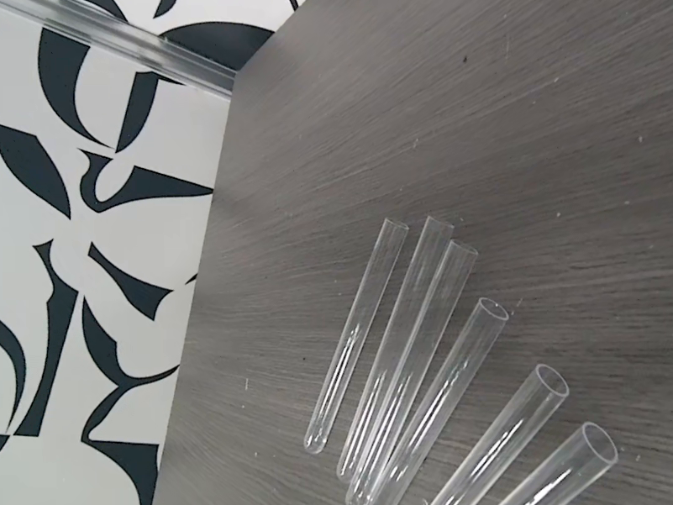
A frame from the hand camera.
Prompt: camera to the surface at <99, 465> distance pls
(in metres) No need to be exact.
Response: Maybe 0.73 m.

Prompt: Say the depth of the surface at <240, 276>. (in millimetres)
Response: Roughly 610 mm from the viewpoint.

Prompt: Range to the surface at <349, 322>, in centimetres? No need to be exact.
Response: Close to 36 cm.

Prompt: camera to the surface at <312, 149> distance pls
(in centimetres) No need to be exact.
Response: Maybe 51 cm.

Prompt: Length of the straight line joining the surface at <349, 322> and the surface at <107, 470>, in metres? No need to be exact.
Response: 0.50 m or so.

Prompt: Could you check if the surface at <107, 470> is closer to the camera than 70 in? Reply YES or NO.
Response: YES

